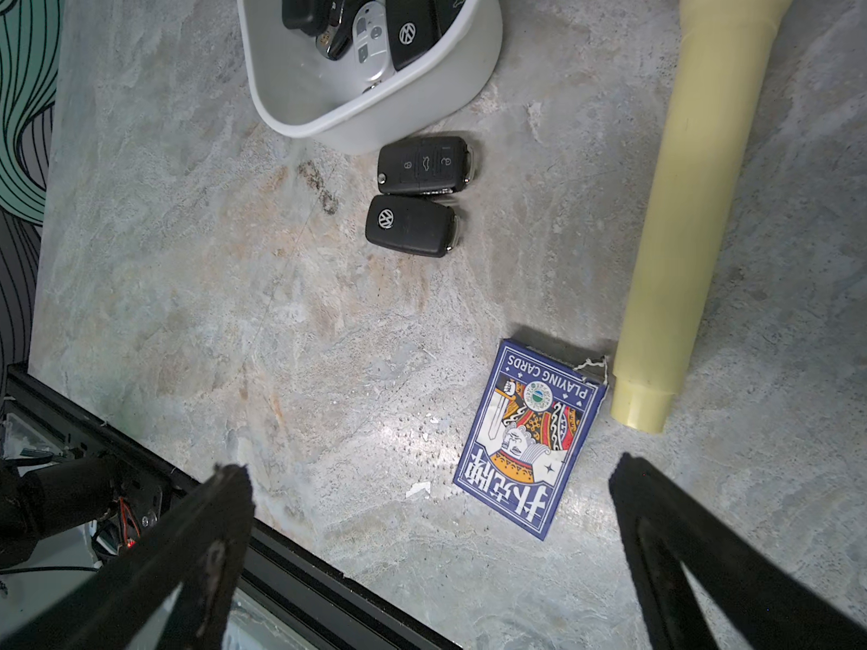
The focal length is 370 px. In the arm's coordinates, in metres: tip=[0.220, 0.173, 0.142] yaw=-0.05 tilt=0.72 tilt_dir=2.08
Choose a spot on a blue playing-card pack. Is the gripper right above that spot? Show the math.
Blue playing-card pack: at (527, 440)
Going straight down, the gripper lands at: (523, 447)
Offset right in the image: about 0.002 m
Offset up in the image: about 0.004 m
Image right, in the arm's axes = (cos(yaw), sin(yaw)) = (cos(-0.05), sin(-0.05)) = (0.999, -0.050)
Image up, in the arm's axes = (-sin(yaw), cos(yaw)) = (0.050, 0.999)
Move = offset right * image right + offset up * image up = 0.002 * (0.999, -0.050) + 0.004 * (0.050, 0.999) = (0.002, 0.004) m
Goal = tip + move = (0.220, 0.173) + (0.002, 0.004) = (0.222, 0.177) m
Distance to move = sqrt(0.002^2 + 0.004^2) = 0.004 m
Lined up (within 0.02 m)? 0.004 < 0.02, so yes
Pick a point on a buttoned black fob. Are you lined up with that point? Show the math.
Buttoned black fob: at (424, 164)
Going straight down, the gripper lands at: (523, 447)
Offset right in the image: about -0.060 m
Offset up in the image: about 0.167 m
Image right, in the arm's axes = (cos(yaw), sin(yaw)) = (cos(-0.05), sin(-0.05)) = (0.999, -0.050)
Image up, in the arm's axes = (-sin(yaw), cos(yaw)) = (0.050, 0.999)
Move = offset right * image right + offset up * image up = -0.060 * (0.999, -0.050) + 0.167 * (0.050, 0.999) = (-0.052, 0.170) m
Goal = tip + move = (0.220, 0.173) + (-0.052, 0.170) = (0.168, 0.343) m
Distance to move = sqrt((-0.052)^2 + 0.170^2) = 0.178 m
Lined up (within 0.02 m)? 0.178 >= 0.02, so no
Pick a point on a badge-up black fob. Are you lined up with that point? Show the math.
Badge-up black fob: at (411, 224)
Going straight down, the gripper lands at: (523, 447)
Offset right in the image: about -0.072 m
Offset up in the image: about 0.132 m
Image right, in the arm's axes = (cos(yaw), sin(yaw)) = (cos(-0.05), sin(-0.05)) = (0.999, -0.050)
Image up, in the arm's axes = (-sin(yaw), cos(yaw)) = (0.050, 0.999)
Move = offset right * image right + offset up * image up = -0.072 * (0.999, -0.050) + 0.132 * (0.050, 0.999) = (-0.065, 0.135) m
Goal = tip + move = (0.220, 0.173) + (-0.065, 0.135) = (0.155, 0.308) m
Distance to move = sqrt((-0.065)^2 + 0.135^2) = 0.150 m
Lined up (within 0.02 m)? 0.150 >= 0.02, so no
